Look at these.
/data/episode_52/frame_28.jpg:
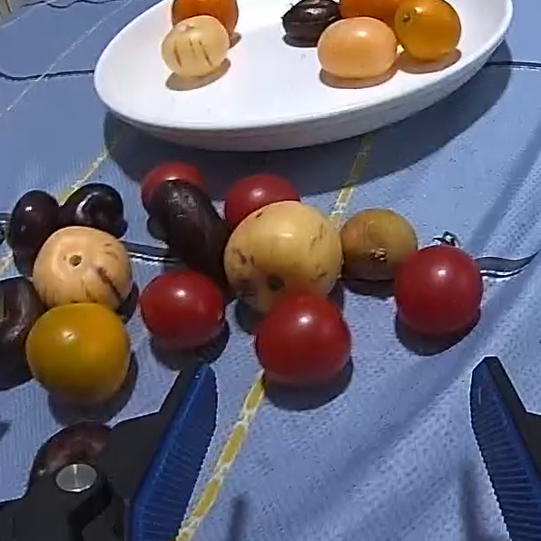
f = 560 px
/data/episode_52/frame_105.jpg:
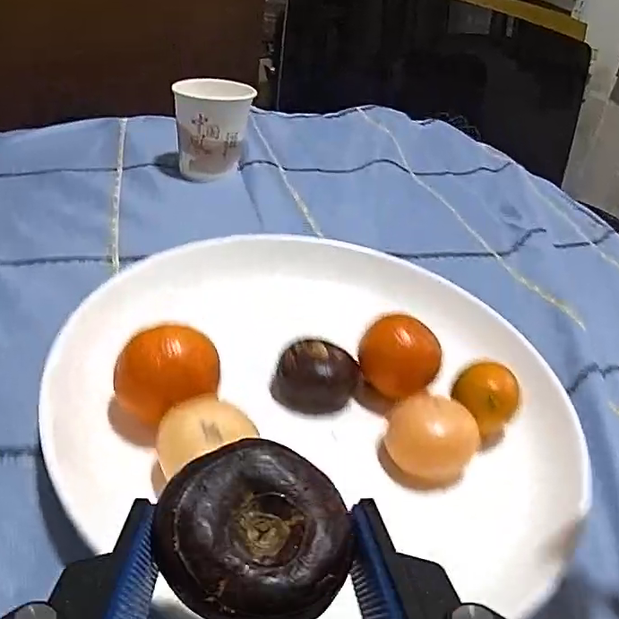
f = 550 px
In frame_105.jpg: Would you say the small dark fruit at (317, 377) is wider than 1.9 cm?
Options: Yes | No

Yes

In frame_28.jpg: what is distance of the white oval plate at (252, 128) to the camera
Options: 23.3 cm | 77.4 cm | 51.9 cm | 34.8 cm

23.3 cm

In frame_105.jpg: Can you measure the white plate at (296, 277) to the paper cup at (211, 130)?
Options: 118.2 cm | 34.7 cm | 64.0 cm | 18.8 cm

18.8 cm

